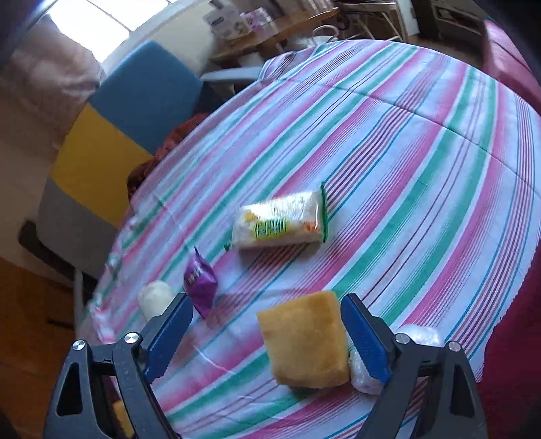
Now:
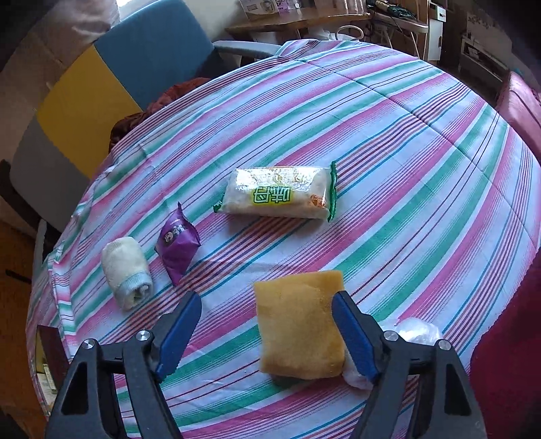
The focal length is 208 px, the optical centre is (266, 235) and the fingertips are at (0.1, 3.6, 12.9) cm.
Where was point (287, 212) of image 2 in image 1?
[287, 241]
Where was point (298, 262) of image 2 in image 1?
[303, 284]
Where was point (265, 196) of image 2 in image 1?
[265, 230]
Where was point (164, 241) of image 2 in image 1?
[188, 283]
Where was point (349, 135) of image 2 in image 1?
[336, 149]
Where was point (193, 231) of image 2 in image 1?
[210, 271]
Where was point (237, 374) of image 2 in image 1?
[263, 388]
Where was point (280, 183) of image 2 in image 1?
[276, 215]
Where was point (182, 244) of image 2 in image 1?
[203, 284]
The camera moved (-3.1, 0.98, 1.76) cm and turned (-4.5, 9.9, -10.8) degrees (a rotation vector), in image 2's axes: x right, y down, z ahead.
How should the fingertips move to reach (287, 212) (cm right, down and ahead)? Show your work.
Match in image 1: (287, 241)
Lens distortion: small
Without the rotation = (287, 241) rotated by (4.5, -9.9, 10.8) degrees = (251, 225)
Disparity in x = 251 - 287 = -36 px
Pixels from centre = 251 - 266 = -15 px
Depth = (focal length * move right - pixels from centre * move ahead) / disparity = (208 * (-3.1) - (-15) * 1.76) / (-36) = (-644.8 - (-26.4)) / (-36) = -618.4 / (-36) = 17.2 cm
Right of the camera = (x - centre x) * depth / focal length = (287 - 266) * 17.2 / 208 = 1.7 cm
Down from the camera = (y - centre y) * depth / focal length = (212 - 235) * 17.2 / 208 = -1.9 cm
Offset = (right, down, depth) - fingertips = (1.7, -1.9, 17.2) - (0.1, 3.6, 12.9) = (1.6, -5.5, 4.3) cm
Would the fingertips close on that exact spot? no
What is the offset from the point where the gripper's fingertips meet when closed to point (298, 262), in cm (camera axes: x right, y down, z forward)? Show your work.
Match in image 1: (303, 284)
Lens distortion: small
Without the rotation = (303, 284) rotated by (4.5, -9.9, 10.8) degrees = (259, 269)
Disparity in x = 259 - 298 = -39 px
Pixels from centre = 259 - 266 = -7 px
Depth = (focal length * move right - pixels from centre * move ahead) / disparity = (208 * (-3.1) - (-7) * 1.76) / (-39) = (-644.8 - (-12.32)) / (-39) = -632.48 / (-39) = 16.2 cm
Right of the camera = (x - centre x) * depth / focal length = (298 - 266) * 16.2 / 208 = 2.5 cm
Down from the camera = (y - centre y) * depth / focal length = (262 - 235) * 16.2 / 208 = 2.1 cm
Offset = (right, down, depth) - fingertips = (2.5, 2.1, 16.2) - (0.1, 3.6, 12.9) = (2.4, -1.5, 3.3) cm
Would the fingertips close on that exact spot? no
